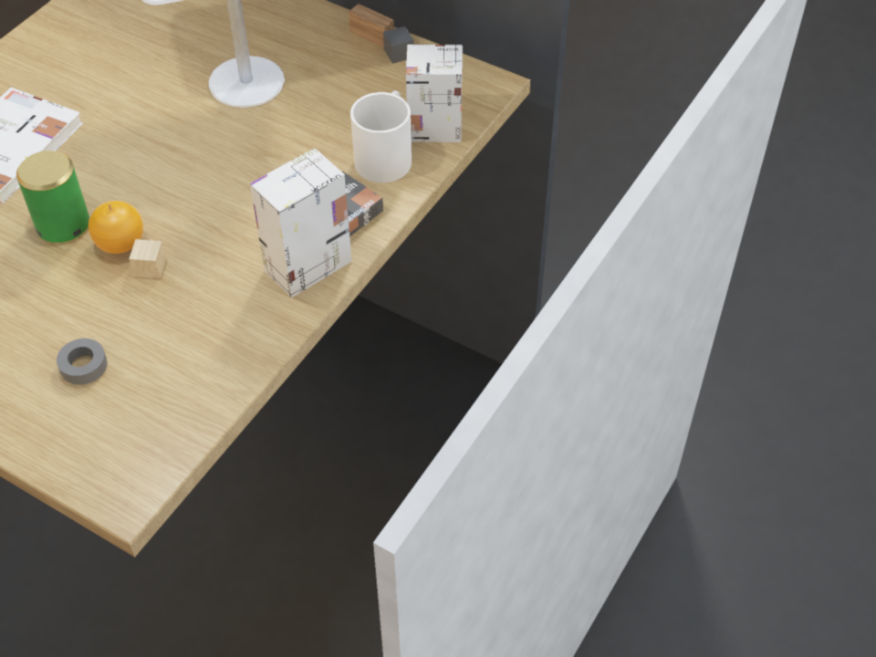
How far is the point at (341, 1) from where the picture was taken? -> Around 214 centimeters
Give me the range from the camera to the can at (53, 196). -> Around 164 centimeters
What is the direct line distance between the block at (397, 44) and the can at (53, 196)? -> Around 58 centimeters
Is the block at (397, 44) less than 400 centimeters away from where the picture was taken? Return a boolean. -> True
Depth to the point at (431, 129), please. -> Around 181 centimeters
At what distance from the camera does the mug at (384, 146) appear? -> Around 173 centimeters
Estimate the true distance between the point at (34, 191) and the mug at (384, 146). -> Around 47 centimeters
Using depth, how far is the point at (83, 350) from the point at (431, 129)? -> Around 59 centimeters
